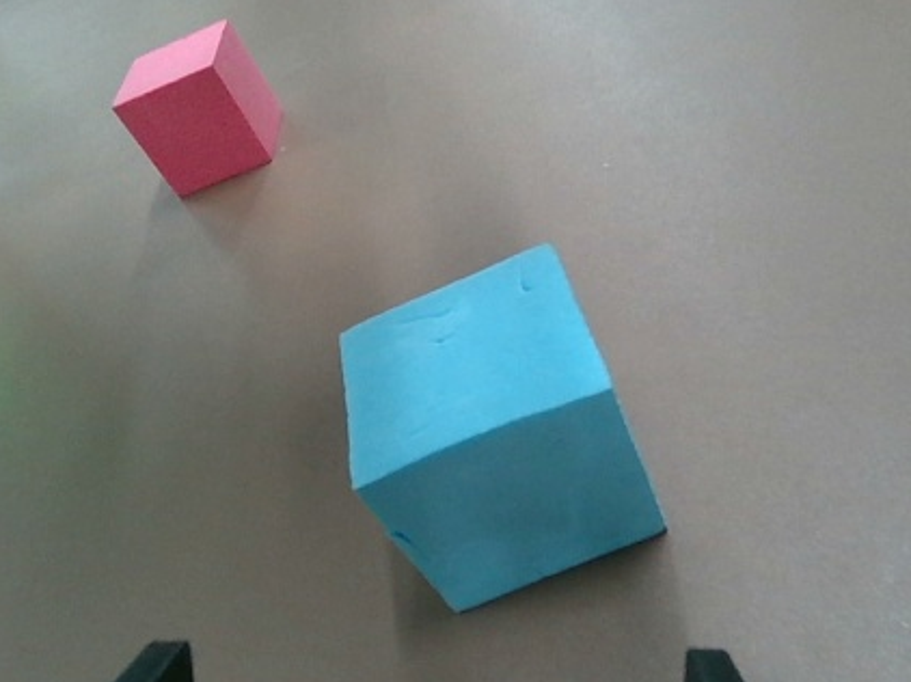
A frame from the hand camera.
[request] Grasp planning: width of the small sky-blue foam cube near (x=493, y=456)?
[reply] roughly 6.2 cm
